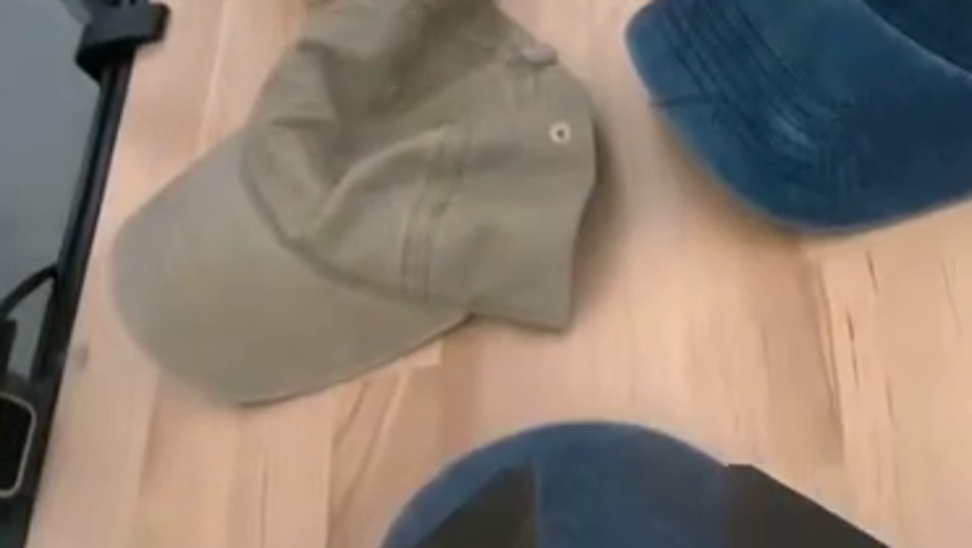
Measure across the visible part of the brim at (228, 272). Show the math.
True size ≈ 11.2 cm
Edges: (148, 208), (355, 373)
Apparent size = sqrt((355 - 148)^2 + (373 - 208)^2) = 265 px
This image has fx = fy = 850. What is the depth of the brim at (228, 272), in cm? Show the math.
Depth = focal length * true size / apparent size = 850 * 11.2 / 265 = 35.9 cm
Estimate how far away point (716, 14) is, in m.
0.300
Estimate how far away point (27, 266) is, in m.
0.422
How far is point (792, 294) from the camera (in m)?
0.293
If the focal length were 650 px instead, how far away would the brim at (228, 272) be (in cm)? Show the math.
Depth = focal length * true size / apparent size = 650 * 11.2 / 265 = 27.5 cm
